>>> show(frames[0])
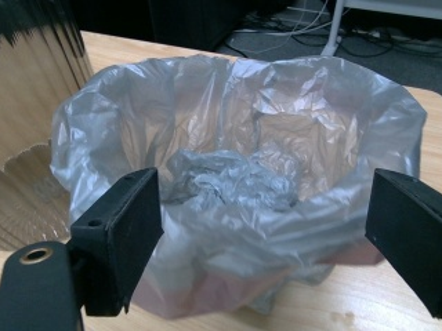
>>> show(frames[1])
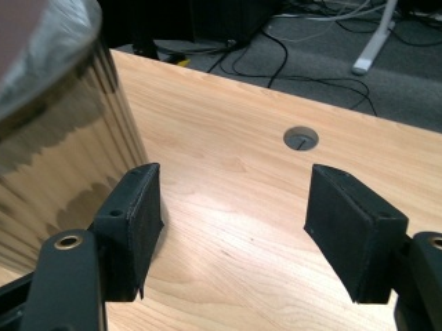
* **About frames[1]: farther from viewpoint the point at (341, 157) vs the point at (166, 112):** The point at (166, 112)
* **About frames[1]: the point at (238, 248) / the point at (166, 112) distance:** 0.27 metres
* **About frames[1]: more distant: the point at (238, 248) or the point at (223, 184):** The point at (223, 184)
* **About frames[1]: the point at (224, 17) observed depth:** 1.62 metres
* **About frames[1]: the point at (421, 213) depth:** 0.36 metres
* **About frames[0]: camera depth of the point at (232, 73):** 0.30 metres
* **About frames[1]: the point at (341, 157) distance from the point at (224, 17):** 1.45 metres
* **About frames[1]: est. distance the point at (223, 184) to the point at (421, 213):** 0.24 metres
